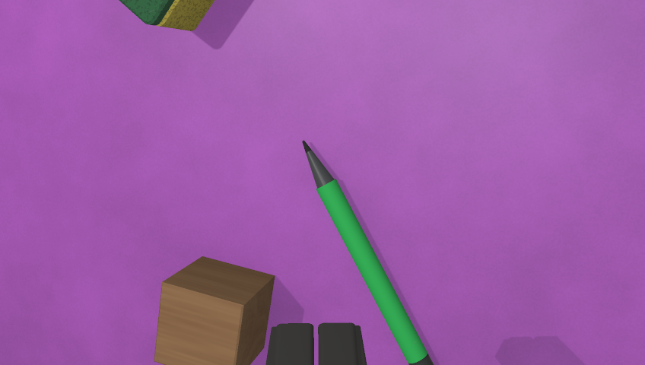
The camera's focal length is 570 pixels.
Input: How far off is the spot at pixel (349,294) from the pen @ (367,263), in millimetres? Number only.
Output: 23
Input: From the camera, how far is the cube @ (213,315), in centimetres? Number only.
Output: 23.3
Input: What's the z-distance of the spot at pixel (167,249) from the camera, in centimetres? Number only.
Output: 27.7
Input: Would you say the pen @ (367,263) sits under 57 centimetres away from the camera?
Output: Yes
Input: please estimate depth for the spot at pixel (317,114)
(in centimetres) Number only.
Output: 24.4
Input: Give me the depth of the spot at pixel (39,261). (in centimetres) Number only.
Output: 29.9
